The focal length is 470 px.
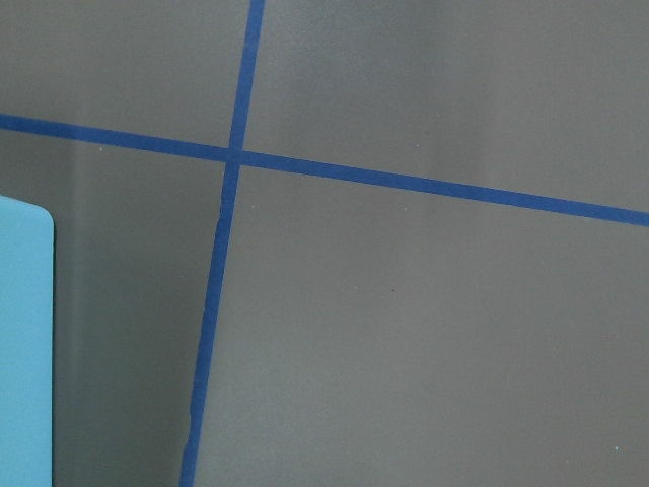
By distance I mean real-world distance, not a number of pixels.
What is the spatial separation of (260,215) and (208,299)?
6.9cm

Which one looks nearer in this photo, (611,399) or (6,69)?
(6,69)

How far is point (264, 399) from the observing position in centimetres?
33.3

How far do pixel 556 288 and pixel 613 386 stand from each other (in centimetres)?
8.6

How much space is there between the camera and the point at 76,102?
1.049 feet

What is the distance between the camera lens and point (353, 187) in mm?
333

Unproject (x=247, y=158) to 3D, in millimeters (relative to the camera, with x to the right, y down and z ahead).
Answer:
(-54, -58, 328)

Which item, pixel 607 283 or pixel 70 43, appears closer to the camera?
pixel 70 43

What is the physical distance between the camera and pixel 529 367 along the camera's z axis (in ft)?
1.129

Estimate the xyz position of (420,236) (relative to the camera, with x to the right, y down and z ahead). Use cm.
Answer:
(6.9, -0.4, 33.7)

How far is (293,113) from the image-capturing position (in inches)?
12.96

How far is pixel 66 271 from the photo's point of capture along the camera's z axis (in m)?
0.321

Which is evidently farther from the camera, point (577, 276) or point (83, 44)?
point (577, 276)

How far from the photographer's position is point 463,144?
337 mm

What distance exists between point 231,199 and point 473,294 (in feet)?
0.612

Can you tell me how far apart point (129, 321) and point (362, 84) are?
233 millimetres

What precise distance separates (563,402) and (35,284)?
381 mm

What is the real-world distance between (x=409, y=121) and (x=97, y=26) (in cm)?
22.5

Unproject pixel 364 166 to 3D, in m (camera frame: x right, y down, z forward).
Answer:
(0.028, -0.053, 0.333)

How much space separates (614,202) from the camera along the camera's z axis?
0.345m

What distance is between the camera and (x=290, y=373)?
0.333m
